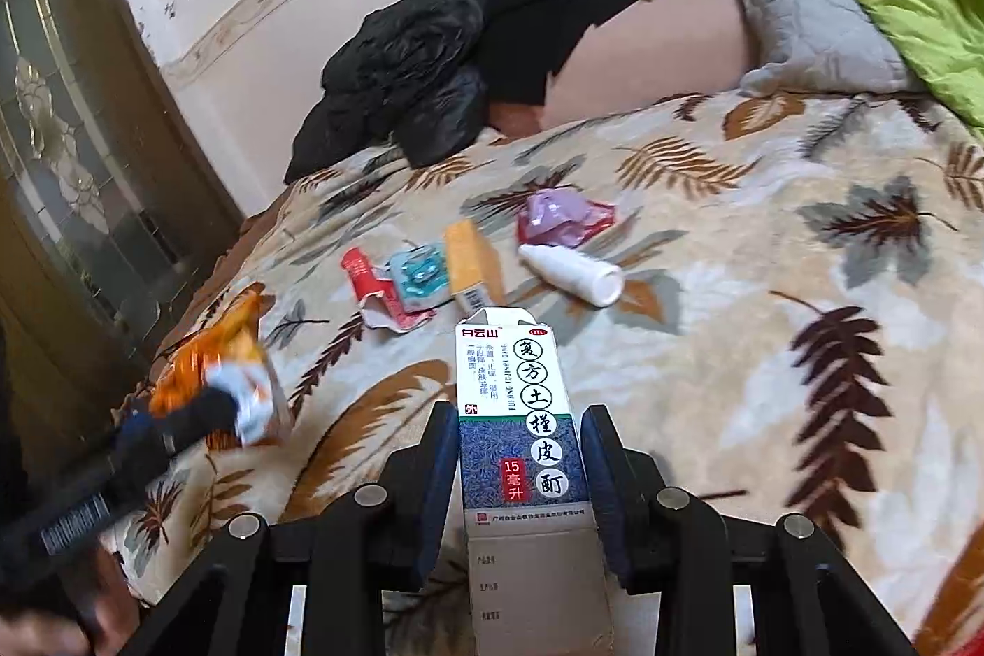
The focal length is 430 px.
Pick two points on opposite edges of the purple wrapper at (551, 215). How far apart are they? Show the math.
Physical span ≈ 8.6 cm
Edges: (517, 213), (615, 220)
Apparent span = √((615 − 517)² + (220 − 213)²) = 98 px
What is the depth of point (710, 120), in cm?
46.8
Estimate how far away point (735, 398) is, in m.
0.20
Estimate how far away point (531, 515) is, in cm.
10.0
